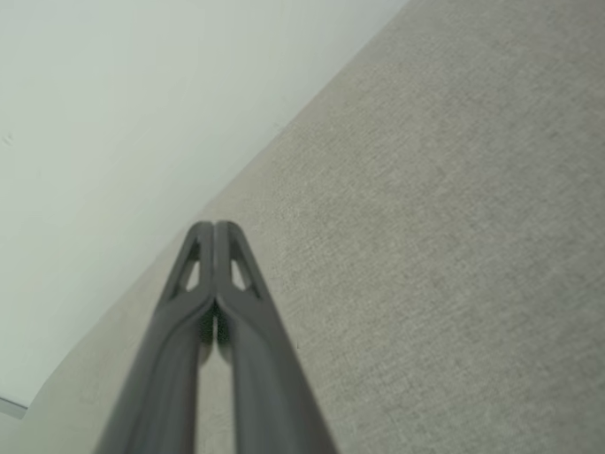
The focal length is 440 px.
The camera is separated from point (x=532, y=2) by 26.8 cm.
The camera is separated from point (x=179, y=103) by 59.1 cm.
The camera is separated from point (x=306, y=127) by 40.7 cm.
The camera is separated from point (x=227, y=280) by 8.1 cm.
